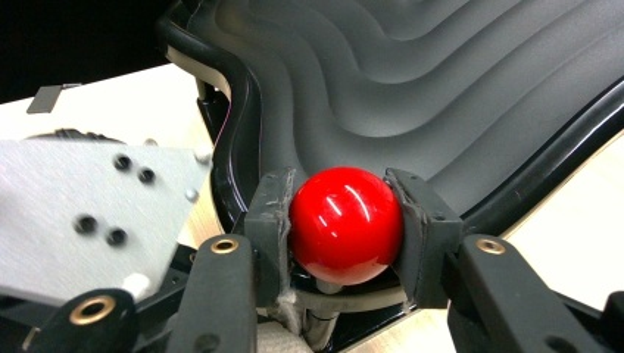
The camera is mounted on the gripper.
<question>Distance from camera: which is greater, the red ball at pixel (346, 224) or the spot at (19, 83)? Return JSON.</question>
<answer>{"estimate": "spot at (19, 83)"}</answer>
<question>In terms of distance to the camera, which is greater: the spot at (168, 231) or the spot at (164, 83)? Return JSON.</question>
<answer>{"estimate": "spot at (164, 83)"}</answer>
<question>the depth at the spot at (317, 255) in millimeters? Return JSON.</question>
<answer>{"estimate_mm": 82}</answer>
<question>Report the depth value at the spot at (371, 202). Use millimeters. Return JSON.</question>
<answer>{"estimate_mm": 84}</answer>
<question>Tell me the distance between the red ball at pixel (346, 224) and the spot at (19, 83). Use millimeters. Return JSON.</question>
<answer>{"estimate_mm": 472}</answer>
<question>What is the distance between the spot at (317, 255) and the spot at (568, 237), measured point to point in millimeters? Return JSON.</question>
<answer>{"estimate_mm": 267}</answer>
